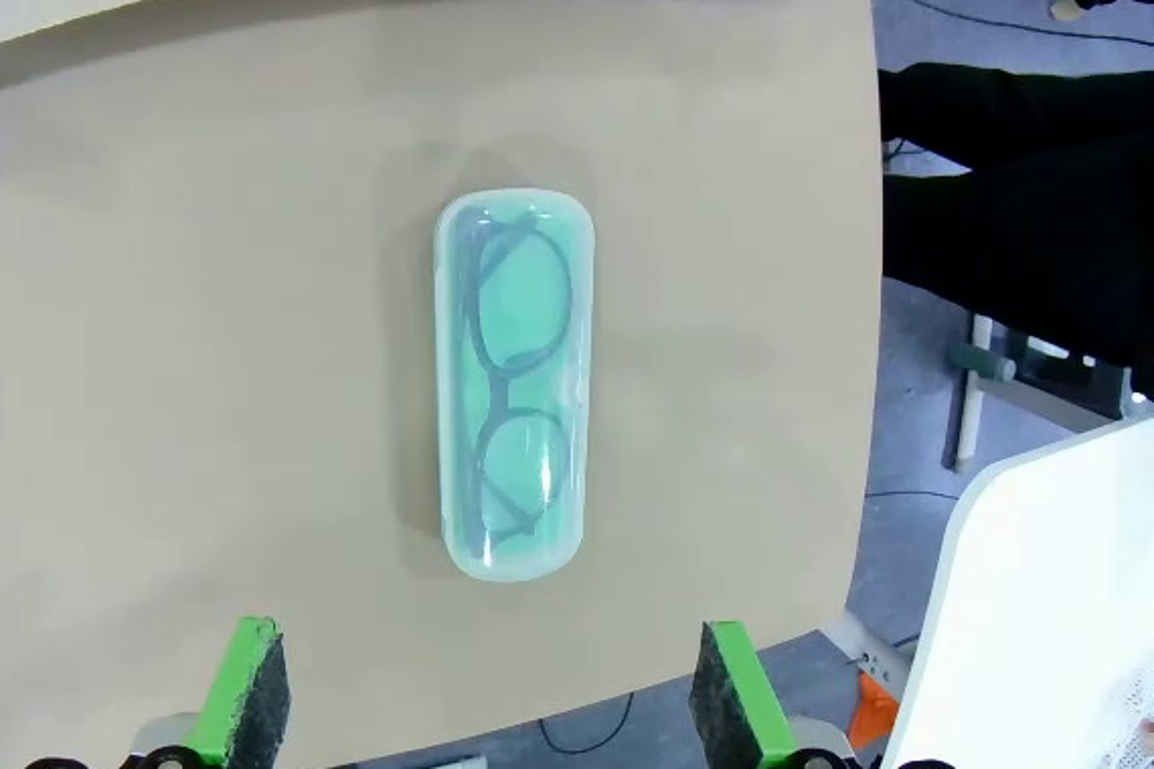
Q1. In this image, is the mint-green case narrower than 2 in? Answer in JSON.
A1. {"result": false}

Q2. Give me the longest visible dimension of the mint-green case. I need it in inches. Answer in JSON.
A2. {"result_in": 6.5}

